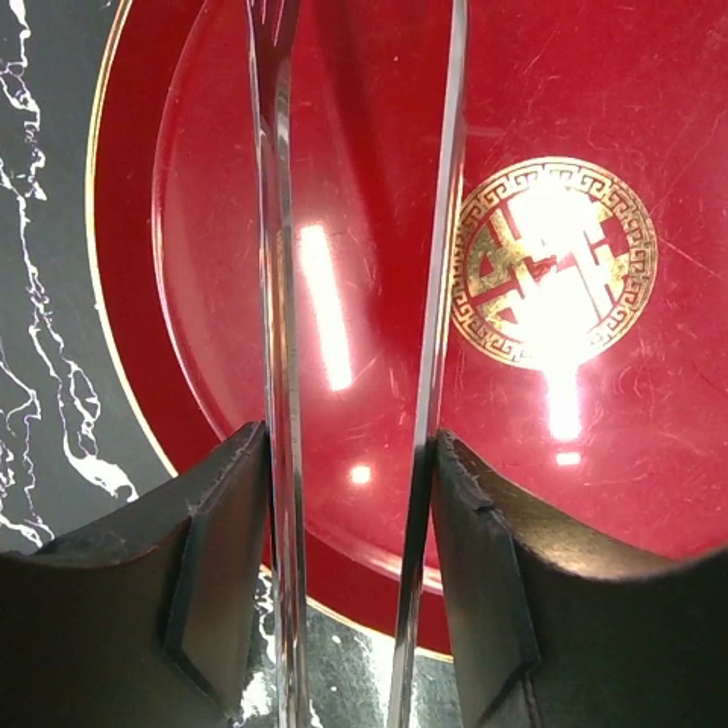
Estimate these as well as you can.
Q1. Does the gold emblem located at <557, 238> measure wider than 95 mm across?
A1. no

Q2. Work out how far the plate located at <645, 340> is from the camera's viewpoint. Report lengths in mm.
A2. It's roughly 199 mm from the lens.

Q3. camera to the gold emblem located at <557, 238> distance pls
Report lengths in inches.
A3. Roughly 7.6 in from the viewpoint.

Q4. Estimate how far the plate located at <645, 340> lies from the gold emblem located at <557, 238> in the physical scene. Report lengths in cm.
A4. ~4.6 cm

